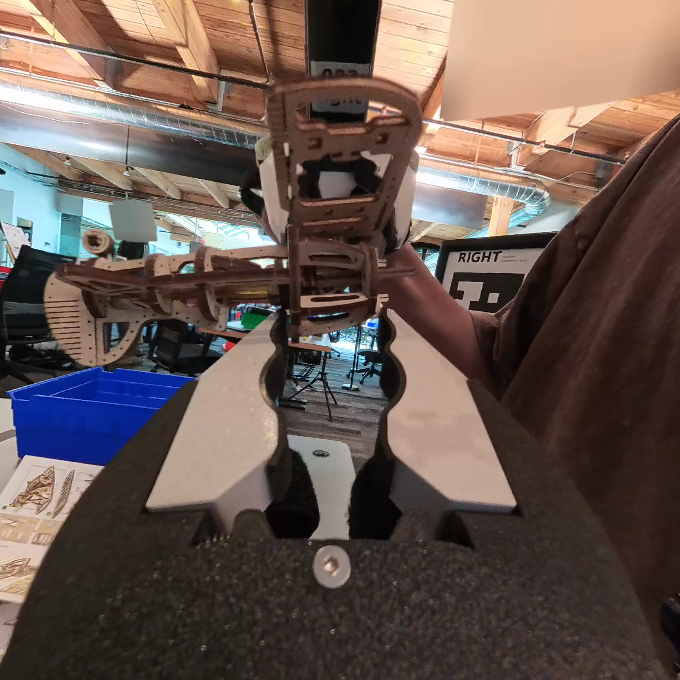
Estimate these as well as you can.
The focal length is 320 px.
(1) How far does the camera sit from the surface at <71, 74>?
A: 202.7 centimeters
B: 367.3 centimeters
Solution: B
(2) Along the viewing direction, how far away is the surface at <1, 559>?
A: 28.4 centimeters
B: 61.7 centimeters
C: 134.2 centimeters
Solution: A
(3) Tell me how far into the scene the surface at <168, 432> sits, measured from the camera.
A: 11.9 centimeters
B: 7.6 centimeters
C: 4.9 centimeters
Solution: B
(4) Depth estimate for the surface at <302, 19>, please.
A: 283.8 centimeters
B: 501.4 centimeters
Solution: A
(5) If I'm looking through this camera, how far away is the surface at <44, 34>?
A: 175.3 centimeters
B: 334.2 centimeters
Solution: B
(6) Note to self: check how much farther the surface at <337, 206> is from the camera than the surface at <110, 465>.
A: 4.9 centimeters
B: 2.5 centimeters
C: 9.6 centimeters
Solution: A
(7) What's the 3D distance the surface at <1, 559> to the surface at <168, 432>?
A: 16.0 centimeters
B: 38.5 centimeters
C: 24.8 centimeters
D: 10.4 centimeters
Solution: B
